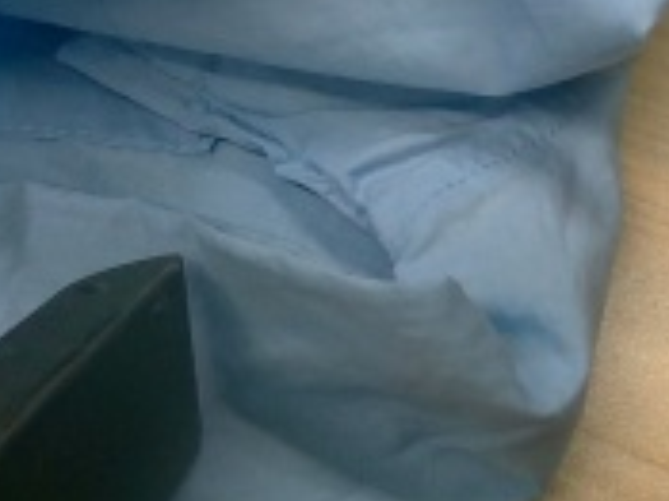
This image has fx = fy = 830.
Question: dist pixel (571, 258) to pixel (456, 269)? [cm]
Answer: 1.3

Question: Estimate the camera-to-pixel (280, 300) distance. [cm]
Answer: 8.9

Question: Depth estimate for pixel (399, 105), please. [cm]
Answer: 10.0

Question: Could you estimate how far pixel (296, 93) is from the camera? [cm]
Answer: 10.3

